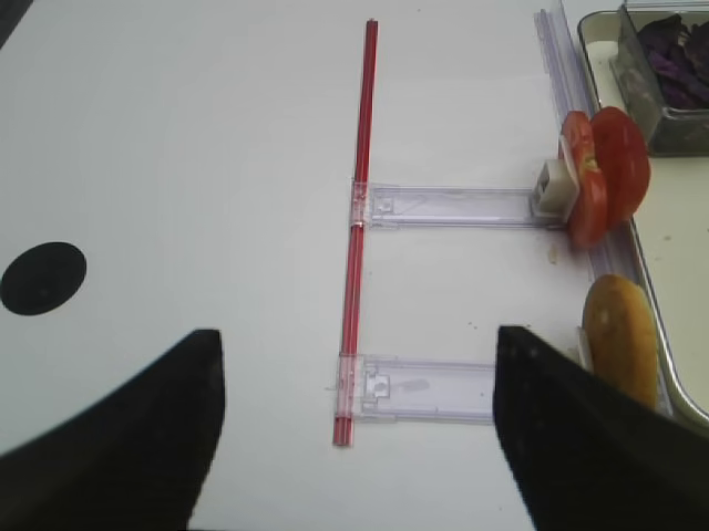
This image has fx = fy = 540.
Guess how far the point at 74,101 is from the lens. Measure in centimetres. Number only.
49.4
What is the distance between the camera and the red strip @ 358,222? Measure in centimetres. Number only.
40.1
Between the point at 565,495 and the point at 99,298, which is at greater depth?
point at 99,298
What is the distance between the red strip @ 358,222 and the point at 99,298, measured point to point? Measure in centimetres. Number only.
18.9
